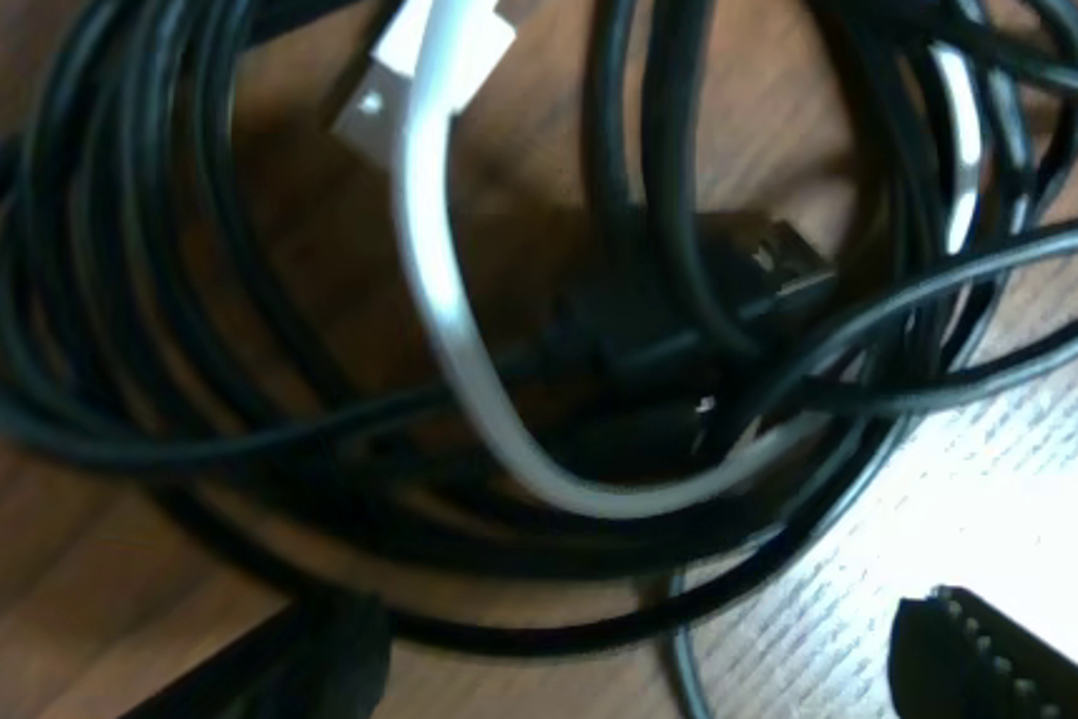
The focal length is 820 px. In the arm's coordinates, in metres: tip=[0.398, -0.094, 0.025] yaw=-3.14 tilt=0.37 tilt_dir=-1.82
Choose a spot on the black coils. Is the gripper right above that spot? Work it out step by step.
Black coils: pixel (134, 370)
Spot straight below the gripper: (623, 566)
Gap right in the image ≈ -0.067 m
Gap up in the image ≈ 0.027 m
Image right, in the arm's axes = (cos(yaw), sin(yaw)) = (cos(-3.14), sin(-3.14)) = (-1.000, -0.002)
Image up, in the arm's axes = (-sin(yaw), cos(yaw)) = (0.002, -1.000)
Move = gap right × image right + gap up × image up = -0.067 × (-1.000, -0.002) + 0.027 × (0.002, -1.000) = (0.067, -0.027) m
Goal = tip + move = (0.398, -0.094) + (0.067, -0.027) = (0.465, -0.121) m
Distance to move = √(0.067² + (-0.027)²) = 0.072 m
Lined up (within 0.02 m)? 0.072 ≥ 0.02, so no
